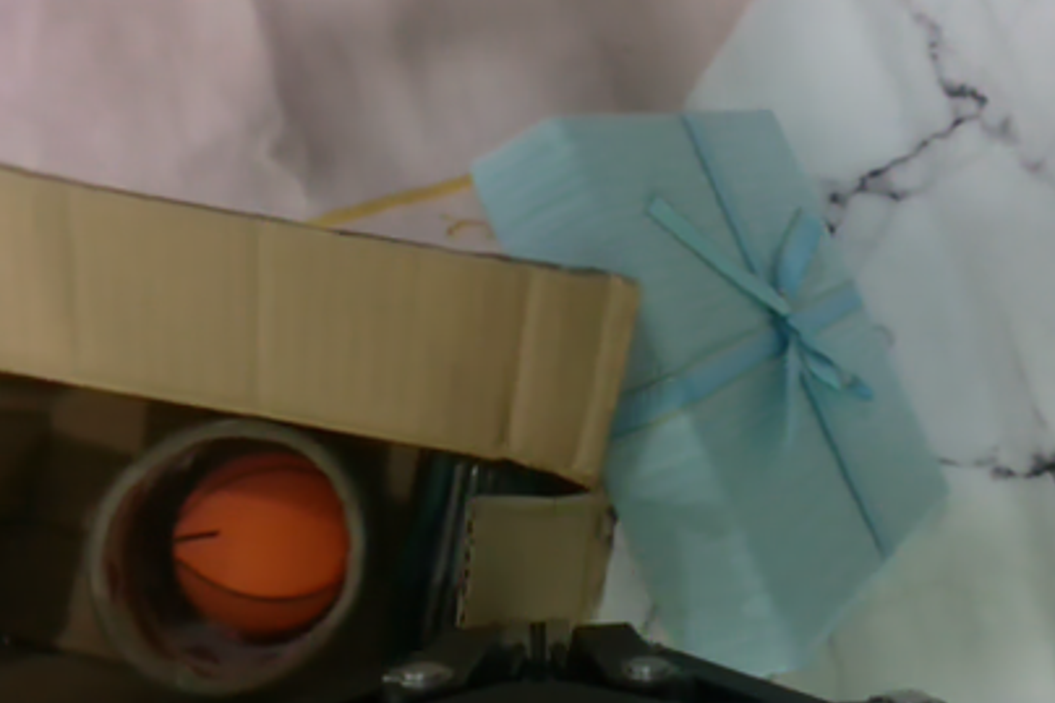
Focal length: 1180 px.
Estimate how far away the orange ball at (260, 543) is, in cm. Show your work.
True span ≈ 6.0 cm
Edges: (241, 457), (281, 636)
Span in the image = √((281 − 241)² + (636 − 457)²) = 183 px
Depth = focal length × true span ÷ span in the image = 1180 × 6.0 ÷ 183 = 38.7 cm
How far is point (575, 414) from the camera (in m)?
0.29
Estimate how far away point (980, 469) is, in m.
0.43
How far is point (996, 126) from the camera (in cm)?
43.9
